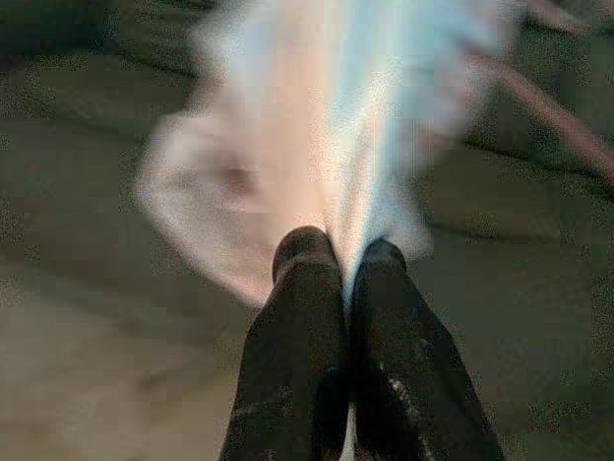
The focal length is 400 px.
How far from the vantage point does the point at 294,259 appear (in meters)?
0.076

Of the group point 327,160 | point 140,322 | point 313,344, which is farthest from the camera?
point 140,322

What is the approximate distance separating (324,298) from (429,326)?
0.057 ft

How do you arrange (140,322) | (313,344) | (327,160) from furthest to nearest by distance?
(140,322), (327,160), (313,344)

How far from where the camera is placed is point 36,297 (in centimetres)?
90.9

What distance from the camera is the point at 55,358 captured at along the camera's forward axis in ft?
2.732

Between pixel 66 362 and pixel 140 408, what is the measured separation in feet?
0.623

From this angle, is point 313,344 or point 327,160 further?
point 327,160

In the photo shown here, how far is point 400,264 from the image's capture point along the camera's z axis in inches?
3.01

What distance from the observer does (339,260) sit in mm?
80

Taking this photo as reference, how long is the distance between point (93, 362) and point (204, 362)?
22.9 cm

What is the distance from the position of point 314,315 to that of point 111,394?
35.28 inches

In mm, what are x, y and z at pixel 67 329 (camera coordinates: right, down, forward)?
(-525, 217, 866)

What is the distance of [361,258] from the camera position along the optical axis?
0.078 metres

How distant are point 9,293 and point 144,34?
660 mm

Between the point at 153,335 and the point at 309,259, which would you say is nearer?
the point at 309,259

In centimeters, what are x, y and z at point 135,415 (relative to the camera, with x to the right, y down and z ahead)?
(-34.1, 36.7, 78.5)

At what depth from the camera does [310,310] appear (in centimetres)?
6.4

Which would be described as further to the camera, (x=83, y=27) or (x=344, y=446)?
(x=83, y=27)

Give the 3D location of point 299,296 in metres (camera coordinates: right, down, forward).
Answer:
(-0.001, 0.011, 0.067)

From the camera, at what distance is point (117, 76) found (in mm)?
815

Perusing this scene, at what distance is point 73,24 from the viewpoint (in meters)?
0.852

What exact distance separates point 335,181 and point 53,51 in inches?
39.24
